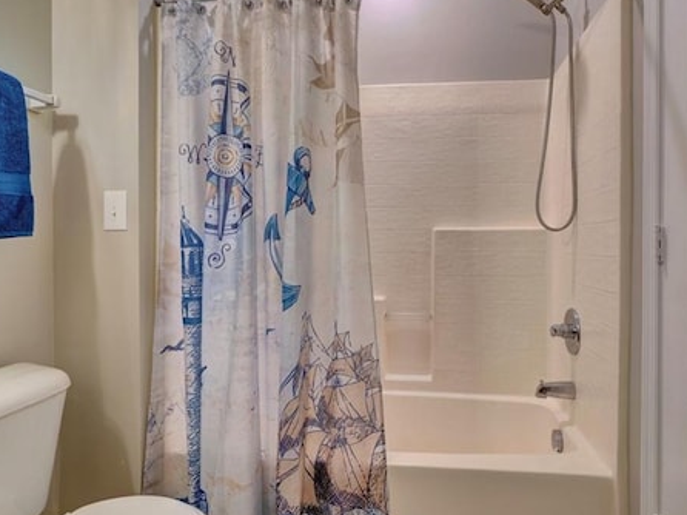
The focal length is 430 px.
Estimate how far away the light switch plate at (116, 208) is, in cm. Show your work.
Opposite edges: (115, 190), (115, 231)
True size ≈ 13.1 cm
Apparent size = 231 − 190 = 41 px
Distance = focal length × true size ÷ apparent size = 430 × 13.1 ÷ 41 = 137.4 cm
